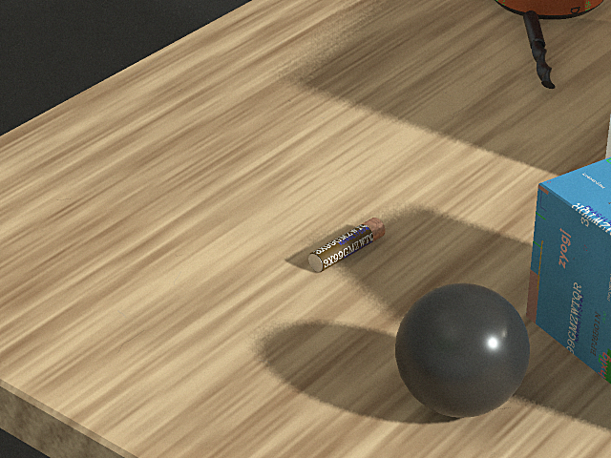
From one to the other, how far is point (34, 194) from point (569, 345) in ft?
0.949

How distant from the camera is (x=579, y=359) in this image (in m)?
0.744

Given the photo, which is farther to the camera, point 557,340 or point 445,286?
point 557,340

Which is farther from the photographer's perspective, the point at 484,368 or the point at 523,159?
the point at 523,159

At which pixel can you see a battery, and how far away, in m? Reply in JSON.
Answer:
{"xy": [347, 244], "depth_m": 0.804}

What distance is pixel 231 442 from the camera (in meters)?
0.698

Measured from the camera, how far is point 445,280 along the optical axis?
795 mm

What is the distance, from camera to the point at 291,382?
73.1 centimetres

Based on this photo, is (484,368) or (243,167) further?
(243,167)

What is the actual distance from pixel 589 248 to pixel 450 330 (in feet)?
0.257

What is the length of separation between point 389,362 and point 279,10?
1.163 feet

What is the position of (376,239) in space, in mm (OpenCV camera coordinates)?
(35, 5, 818)

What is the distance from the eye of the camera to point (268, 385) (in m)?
0.729

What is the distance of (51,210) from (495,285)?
0.751 feet

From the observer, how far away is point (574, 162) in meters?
0.884

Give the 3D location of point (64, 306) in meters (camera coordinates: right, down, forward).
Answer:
(-0.112, 0.036, 0.777)

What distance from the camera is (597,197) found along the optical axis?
719mm

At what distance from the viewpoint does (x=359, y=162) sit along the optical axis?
2.900 feet
